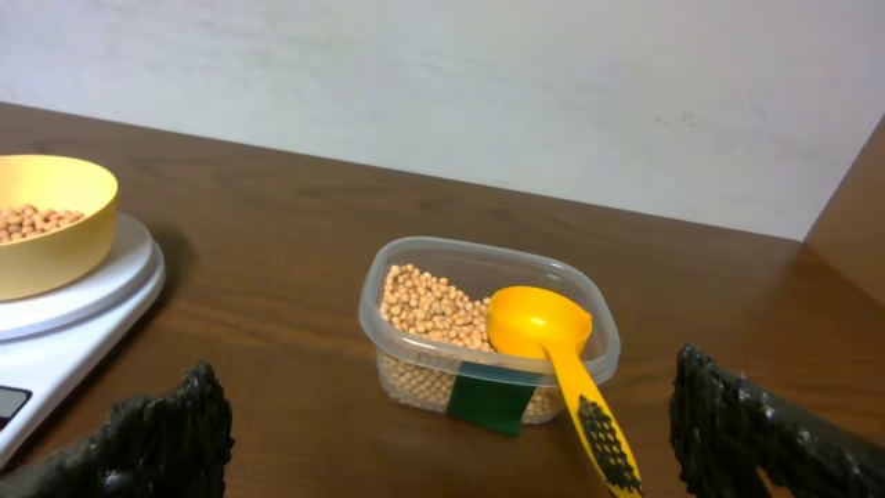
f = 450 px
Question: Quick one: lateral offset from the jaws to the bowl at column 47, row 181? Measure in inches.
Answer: Taken left-right from the claw, the bowl at column 47, row 181 is located 10.9 inches to the left.

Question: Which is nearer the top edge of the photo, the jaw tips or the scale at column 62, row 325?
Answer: The scale at column 62, row 325 is nearer the top of the photo than the jaw tips.

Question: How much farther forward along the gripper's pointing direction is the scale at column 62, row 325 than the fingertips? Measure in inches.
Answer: Moving straight along its axis, the tool tip reaches the level of the scale after 5.8 inches.

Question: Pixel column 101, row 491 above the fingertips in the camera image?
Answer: No.

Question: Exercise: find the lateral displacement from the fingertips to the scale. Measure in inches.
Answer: The off-center distance of the scale from the gripper centerline is 8.9 inches to the left.

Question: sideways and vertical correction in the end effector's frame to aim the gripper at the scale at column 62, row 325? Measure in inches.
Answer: Aligning the claw with the scale at column 62, row 325 in the gripper's own frame takes 8.9 inches to the left and 3.2 inches down.

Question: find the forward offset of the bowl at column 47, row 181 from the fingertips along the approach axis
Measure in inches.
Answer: To be level with the bowl at column 47, row 181, the gripper must still advance 9.0 inches.

